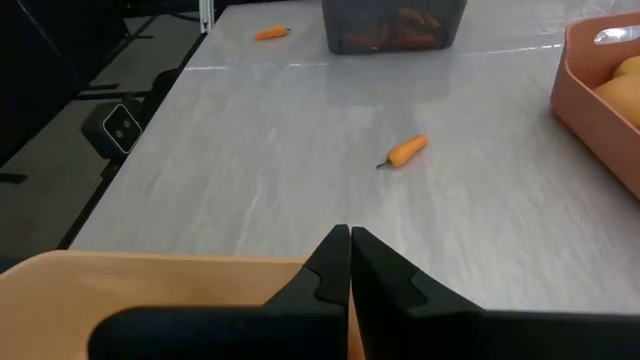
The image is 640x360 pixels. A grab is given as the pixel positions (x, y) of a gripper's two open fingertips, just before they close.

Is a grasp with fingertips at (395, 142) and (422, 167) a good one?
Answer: Yes

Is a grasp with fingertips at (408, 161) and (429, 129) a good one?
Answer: No

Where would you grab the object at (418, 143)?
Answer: [[395, 143], [423, 162]]

